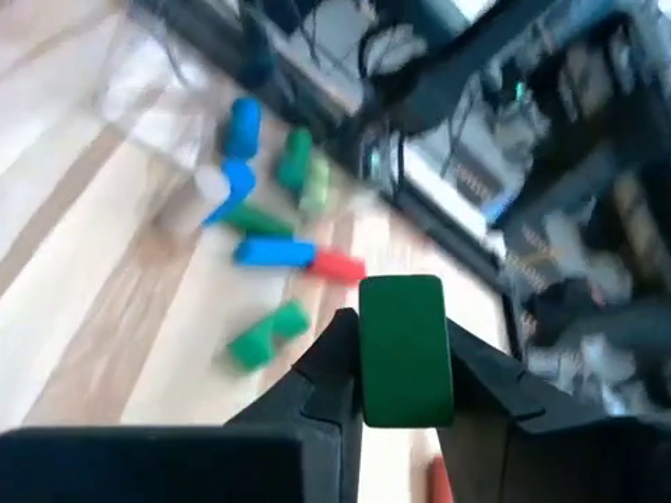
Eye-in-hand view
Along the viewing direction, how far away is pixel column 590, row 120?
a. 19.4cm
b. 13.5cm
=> a
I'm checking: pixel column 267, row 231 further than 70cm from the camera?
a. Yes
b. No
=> b
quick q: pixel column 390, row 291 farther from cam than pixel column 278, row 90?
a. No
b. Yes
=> a
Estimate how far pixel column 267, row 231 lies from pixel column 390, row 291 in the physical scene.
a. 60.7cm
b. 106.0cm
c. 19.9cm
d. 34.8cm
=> d
